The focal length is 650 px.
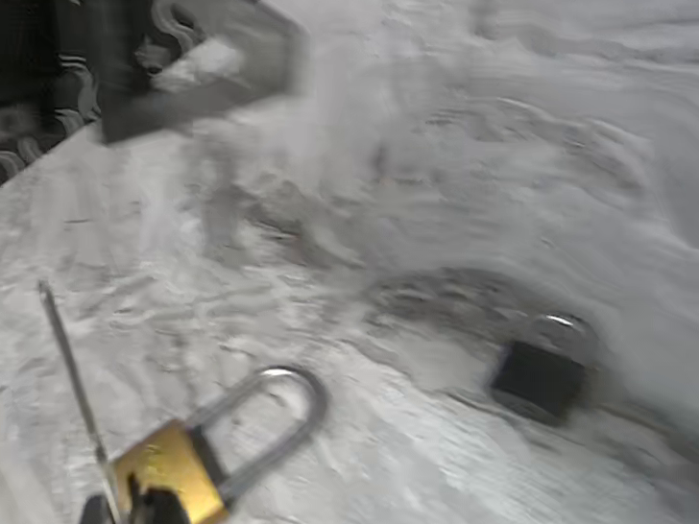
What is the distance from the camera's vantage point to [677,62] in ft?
1.53

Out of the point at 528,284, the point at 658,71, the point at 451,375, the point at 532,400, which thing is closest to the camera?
the point at 532,400

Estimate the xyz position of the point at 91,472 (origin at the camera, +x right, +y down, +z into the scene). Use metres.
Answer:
(-0.146, 0.115, 0.362)

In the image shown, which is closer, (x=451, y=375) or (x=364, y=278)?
(x=451, y=375)

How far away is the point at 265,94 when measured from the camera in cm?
14.9

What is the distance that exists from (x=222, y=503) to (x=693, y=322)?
8.89 inches

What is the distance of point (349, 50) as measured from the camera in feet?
1.87

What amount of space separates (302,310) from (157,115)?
245 mm

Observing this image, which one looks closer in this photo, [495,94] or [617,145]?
[617,145]

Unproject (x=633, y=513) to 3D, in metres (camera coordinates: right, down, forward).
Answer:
(0.099, 0.086, 0.311)

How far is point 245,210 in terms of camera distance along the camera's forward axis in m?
0.47

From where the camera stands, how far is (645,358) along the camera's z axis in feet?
1.15

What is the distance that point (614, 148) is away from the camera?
1.418 ft

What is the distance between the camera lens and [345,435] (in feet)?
1.15

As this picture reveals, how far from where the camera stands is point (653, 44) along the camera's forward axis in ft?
1.58

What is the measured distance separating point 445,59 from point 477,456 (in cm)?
29.7

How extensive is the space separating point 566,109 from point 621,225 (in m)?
0.10
